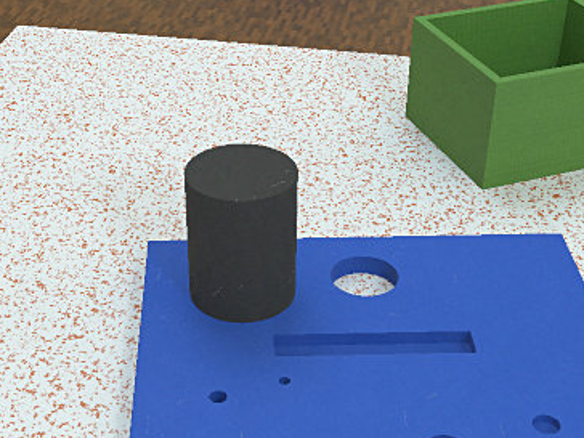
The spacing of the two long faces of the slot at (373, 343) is 1.3 centimeters.
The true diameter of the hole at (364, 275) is 2.8 centimeters.
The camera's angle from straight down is 57 deg.
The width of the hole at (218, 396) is 0.7 centimeters.
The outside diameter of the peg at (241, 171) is 4.3 centimeters.
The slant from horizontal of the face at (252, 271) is 90 deg.
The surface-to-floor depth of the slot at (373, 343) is 0.6 centimeters.
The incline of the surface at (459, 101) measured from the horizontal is 90 deg.
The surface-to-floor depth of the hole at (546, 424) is 0.3 centimeters.
